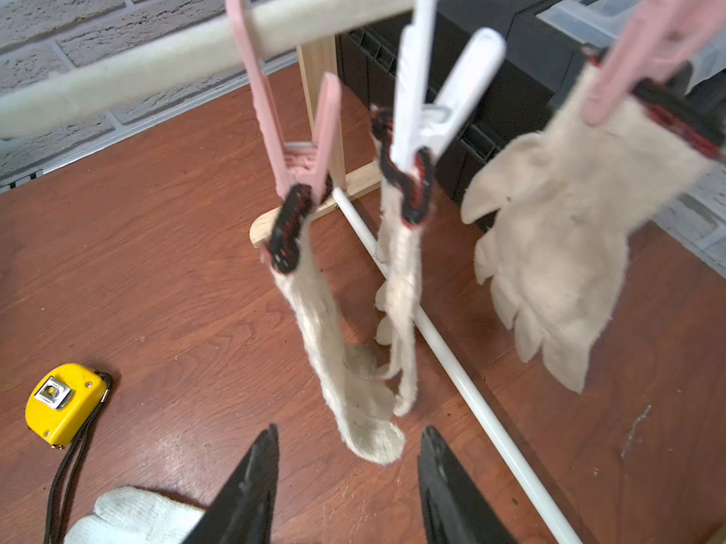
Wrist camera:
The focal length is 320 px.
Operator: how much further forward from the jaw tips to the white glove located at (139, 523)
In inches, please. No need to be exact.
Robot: 3in.
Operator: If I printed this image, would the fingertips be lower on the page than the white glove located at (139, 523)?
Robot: No.
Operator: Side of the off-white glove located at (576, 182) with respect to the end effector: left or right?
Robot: Right.
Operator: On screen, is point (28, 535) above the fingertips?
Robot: No.
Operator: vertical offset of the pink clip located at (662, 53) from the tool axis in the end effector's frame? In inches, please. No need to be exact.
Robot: 4in up.
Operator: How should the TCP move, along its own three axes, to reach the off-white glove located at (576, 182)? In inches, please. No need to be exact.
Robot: 5in right; 2in up; 4in forward.
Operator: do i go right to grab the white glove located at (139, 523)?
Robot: No.
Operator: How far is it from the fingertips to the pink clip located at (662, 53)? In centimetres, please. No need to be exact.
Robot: 17cm.
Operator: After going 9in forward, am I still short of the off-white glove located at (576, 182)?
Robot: No.
